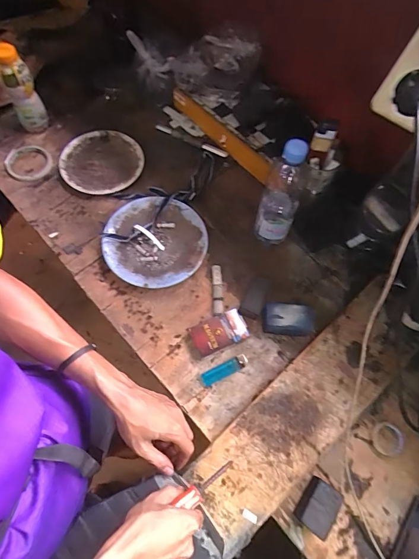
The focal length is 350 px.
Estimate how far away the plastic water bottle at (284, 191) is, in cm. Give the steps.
Opposite edges: (302, 139), (266, 242)
Real size: about 18.7 cm
Size in the image = sqrt((302 - 266)^2 + (242 - 139)^2) = 109 px
Distance from the camera = focal length * real size / size in the image = 350 * 18.7 / 109 = 60.0 cm
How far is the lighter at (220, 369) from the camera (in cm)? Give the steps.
Opposite edges: (201, 383), (246, 358)
Real size: about 8.8 cm
Size in the image = sqrt((246 - 201)^2 + (383 - 358)^2) = 51 px
Distance from the camera = focal length * real size / size in the image = 350 * 8.8 / 51 = 60.4 cm
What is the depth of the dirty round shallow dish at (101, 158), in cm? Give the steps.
Opposite edges: (57, 162), (144, 162)
Real size: about 18.8 cm
Size in the image = 144 - 57 = 87 px
Distance from the camera = focal length * real size / size in the image = 350 * 18.8 / 87 = 75.6 cm
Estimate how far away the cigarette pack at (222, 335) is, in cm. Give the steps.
Opposite edges: (191, 344), (244, 321)
Real size: about 10.1 cm
Size in the image = sqrt((244 - 191)^2 + (344 - 321)^2) = 58 px
Distance from the camera = focal length * real size / size in the image = 350 * 10.1 / 58 = 60.9 cm
